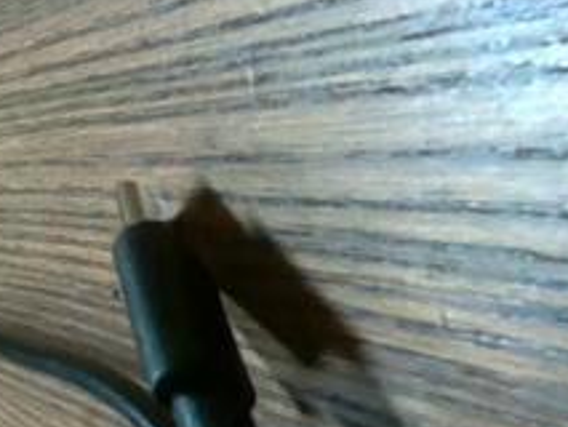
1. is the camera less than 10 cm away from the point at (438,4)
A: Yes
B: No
A
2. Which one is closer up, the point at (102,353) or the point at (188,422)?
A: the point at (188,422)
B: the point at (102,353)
A
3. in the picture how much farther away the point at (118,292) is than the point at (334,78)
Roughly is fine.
3 cm
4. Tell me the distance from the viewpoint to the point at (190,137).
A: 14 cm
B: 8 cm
B
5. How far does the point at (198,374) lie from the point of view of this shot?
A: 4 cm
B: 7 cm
B
